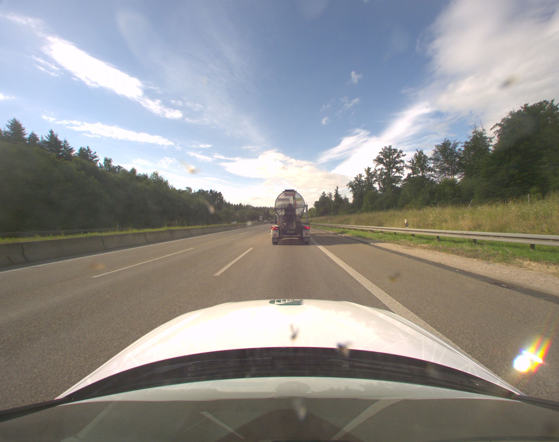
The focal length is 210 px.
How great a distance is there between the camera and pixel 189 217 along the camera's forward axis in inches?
2666

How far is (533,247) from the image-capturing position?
23.4ft

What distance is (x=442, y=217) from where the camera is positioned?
15368 mm

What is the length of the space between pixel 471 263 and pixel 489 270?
0.99 m

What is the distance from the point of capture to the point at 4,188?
2740cm

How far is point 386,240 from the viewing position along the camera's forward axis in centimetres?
1387

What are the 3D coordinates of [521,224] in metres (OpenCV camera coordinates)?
(10.85, 0.23, 9.53)

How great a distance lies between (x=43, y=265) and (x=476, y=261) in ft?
50.8

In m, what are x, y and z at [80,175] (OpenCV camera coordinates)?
(-32.83, -7.10, 33.86)

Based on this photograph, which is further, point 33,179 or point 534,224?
point 33,179

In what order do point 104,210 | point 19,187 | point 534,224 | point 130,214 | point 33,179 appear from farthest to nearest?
point 130,214, point 104,210, point 33,179, point 19,187, point 534,224

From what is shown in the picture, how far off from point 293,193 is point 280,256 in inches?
236

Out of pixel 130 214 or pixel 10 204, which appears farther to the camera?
pixel 130 214

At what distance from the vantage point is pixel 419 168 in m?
69.1

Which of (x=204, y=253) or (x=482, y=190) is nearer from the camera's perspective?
(x=204, y=253)

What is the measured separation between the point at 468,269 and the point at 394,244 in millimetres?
6282

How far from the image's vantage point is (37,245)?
344 inches

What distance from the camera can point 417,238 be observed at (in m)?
12.5

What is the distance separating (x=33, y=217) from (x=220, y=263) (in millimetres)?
34726

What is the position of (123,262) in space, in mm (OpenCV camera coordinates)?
(-6052, 1595, 7936)

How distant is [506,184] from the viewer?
32.9m

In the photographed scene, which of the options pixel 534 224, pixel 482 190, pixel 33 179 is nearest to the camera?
pixel 534 224

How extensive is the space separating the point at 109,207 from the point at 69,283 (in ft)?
144
